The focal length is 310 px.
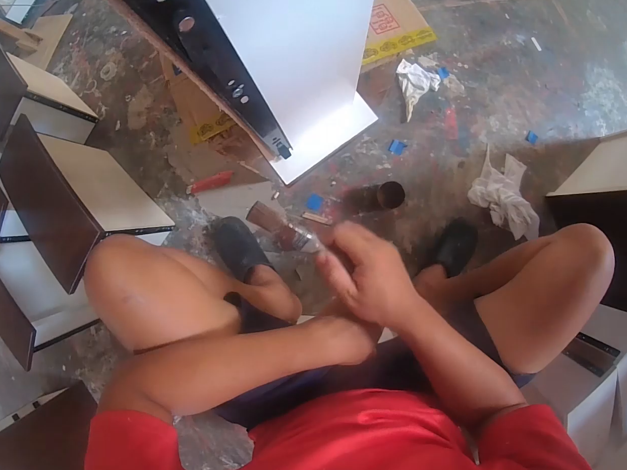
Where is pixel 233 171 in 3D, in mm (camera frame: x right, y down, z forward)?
(-213, -167, 797)

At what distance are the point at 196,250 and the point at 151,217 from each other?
6.85 inches

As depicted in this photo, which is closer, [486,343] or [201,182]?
[486,343]

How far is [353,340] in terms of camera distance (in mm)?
358

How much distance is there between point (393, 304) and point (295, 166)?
7.32 inches

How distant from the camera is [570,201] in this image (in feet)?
2.457

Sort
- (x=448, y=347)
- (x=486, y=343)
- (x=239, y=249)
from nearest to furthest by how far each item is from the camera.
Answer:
(x=448, y=347) < (x=486, y=343) < (x=239, y=249)

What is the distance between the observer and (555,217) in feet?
2.558

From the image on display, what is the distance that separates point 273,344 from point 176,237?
0.623 meters

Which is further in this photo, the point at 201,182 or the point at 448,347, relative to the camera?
the point at 201,182

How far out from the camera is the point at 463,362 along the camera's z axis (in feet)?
1.116

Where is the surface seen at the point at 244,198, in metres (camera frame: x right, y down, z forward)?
(-0.185, -0.096, 0.815)

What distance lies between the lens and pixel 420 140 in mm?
781

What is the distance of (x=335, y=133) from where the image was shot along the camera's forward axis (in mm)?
324

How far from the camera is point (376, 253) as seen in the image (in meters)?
0.333

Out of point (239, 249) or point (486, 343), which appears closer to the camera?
point (486, 343)

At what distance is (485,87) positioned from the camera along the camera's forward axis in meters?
0.758

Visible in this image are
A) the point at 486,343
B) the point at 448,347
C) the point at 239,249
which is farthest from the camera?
the point at 239,249

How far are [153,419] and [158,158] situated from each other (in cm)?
77.2

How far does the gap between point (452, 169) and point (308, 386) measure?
65.3 cm

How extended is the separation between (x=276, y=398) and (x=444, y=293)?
0.397m

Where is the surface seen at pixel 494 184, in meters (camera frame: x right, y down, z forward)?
(0.509, -0.133, 0.759)

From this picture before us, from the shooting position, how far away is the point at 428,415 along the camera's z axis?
12.85 inches
